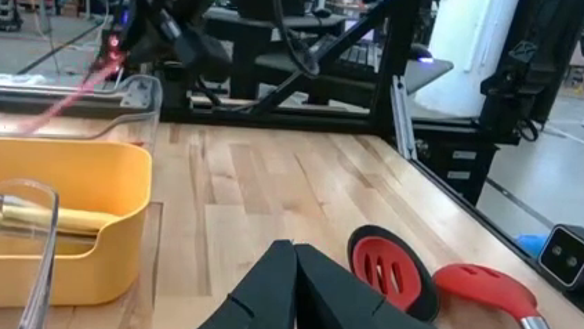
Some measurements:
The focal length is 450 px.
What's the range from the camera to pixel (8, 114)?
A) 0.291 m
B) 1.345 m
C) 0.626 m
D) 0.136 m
C) 0.626 m
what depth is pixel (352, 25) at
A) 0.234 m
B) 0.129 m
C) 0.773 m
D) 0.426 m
C) 0.773 m
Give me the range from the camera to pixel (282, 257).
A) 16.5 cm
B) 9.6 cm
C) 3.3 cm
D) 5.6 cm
B) 9.6 cm
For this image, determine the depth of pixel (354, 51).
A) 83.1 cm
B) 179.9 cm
A) 83.1 cm
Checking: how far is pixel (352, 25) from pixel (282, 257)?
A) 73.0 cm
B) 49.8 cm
A) 73.0 cm
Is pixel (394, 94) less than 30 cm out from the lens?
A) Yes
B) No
B) No
